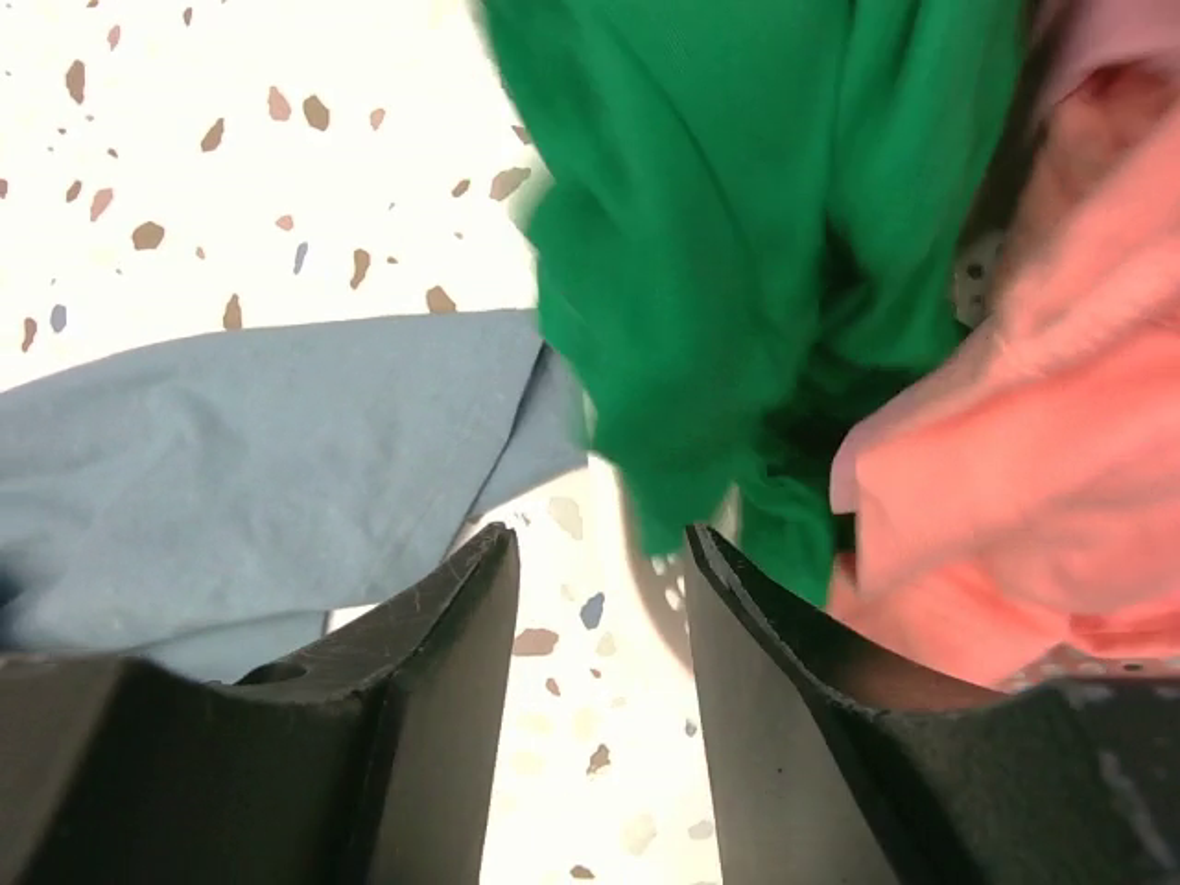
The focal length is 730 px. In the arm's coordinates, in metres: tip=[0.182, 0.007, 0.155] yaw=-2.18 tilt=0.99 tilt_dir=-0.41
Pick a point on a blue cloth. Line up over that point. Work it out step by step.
Blue cloth: pixel (211, 489)
Where the gripper would land: (708, 529)
Gap right in the picture ≈ -0.243 m
Gap up in the picture ≈ 0.018 m
Picture right, in the arm's axes = (cos(yaw), sin(yaw)) = (cos(-2.18), sin(-2.18)) = (-0.572, -0.820)
Picture up, in the arm's axes = (-sin(yaw), cos(yaw)) = (0.820, -0.572)
Move = gap right × picture right + gap up × picture up = -0.243 × (-0.572, -0.820) + 0.018 × (0.820, -0.572) = (0.154, 0.189) m
New position = tip + move = (0.182, 0.007) + (0.154, 0.189) = (0.336, 0.196) m
Length of the move = √(0.154² + 0.189²) = 0.244 m
Already lined up (within 0.02 m)? 0.244 ≥ 0.02, so no
